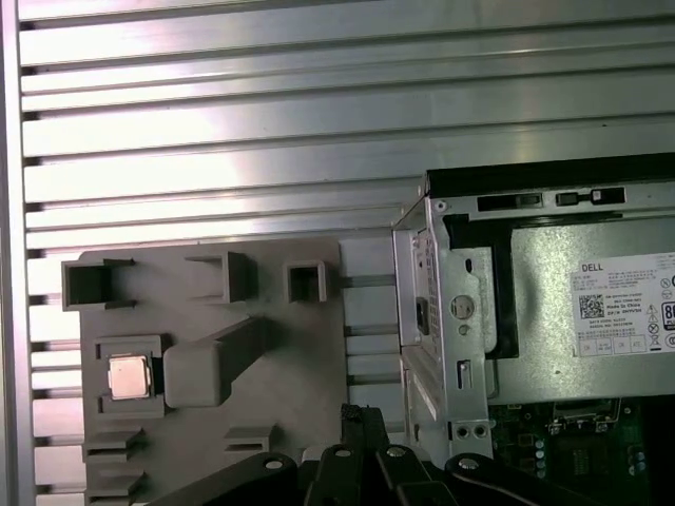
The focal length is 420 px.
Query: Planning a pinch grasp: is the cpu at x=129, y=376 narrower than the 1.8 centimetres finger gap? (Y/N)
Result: N.
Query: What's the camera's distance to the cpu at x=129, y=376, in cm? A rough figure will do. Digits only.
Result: 33
